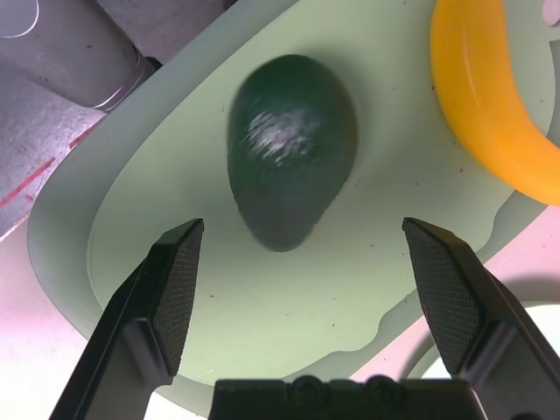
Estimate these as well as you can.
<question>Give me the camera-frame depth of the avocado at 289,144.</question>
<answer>The depth of the avocado at 289,144 is 16.2 centimeters.</answer>
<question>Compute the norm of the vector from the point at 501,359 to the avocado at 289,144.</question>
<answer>The straight-line distance between the point at 501,359 and the avocado at 289,144 is 11.6 centimeters.</answer>
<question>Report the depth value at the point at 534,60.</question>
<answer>The point at 534,60 sits 19.8 centimeters from the camera.</answer>
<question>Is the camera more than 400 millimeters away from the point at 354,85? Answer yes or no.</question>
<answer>no</answer>
